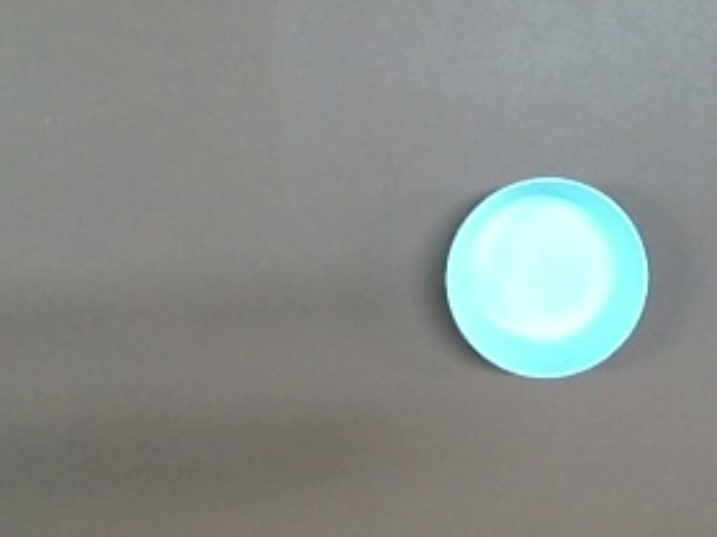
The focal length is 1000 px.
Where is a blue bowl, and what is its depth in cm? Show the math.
Location: (546, 263)
Endpoints: (445, 277), (646, 277)
Span in the image = 646 - 445 = 201 px
True span: about 12.2 cm
Distance = focal length * true span / span in the image = 1000 * 12.2 / 201 = 60.7 cm
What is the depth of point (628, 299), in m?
0.611
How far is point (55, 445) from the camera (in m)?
0.642
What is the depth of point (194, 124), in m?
0.613
